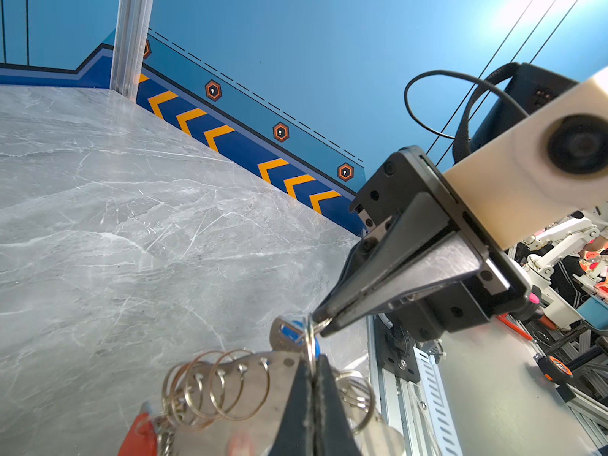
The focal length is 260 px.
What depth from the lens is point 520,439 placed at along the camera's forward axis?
38.6 centimetres

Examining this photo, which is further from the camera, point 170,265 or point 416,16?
point 416,16

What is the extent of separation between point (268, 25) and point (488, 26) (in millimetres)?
474

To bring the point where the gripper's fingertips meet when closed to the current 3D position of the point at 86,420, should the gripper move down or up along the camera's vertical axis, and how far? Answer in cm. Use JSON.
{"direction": "down", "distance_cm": 8.0}

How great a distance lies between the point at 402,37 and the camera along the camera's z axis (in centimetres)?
54.3

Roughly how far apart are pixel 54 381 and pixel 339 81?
2.124 ft

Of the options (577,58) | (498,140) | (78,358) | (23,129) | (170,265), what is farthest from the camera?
(577,58)

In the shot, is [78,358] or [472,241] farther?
[78,358]

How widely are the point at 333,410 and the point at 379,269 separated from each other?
5.9 centimetres

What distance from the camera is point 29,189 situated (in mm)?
313

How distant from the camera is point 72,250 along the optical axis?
282mm

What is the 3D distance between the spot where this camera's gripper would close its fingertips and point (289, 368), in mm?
9

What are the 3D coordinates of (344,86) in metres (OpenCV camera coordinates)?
(0.097, -0.316, 0.601)

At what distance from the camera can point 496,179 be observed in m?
0.121

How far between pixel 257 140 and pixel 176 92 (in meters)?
0.236

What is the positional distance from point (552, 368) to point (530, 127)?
0.742 metres

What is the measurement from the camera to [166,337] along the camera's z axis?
26.0 centimetres

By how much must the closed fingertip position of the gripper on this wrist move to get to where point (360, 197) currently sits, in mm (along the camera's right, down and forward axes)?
(37, -70, 84)

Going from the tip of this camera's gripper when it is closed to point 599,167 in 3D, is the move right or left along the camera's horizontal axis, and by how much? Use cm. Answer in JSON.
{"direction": "right", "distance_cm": 9.4}

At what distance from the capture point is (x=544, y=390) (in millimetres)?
528

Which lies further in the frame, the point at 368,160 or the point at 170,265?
the point at 368,160

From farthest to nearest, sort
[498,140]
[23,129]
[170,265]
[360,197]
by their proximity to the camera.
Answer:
[23,129] > [170,265] > [360,197] > [498,140]

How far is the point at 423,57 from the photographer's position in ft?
1.802

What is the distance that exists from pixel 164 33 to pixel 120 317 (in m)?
0.666

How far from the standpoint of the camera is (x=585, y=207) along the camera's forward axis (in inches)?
3.43

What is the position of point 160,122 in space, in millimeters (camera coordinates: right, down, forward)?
(-339, -234, 617)

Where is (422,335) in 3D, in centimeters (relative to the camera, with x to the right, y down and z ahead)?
(7.7, 6.4, 16.2)
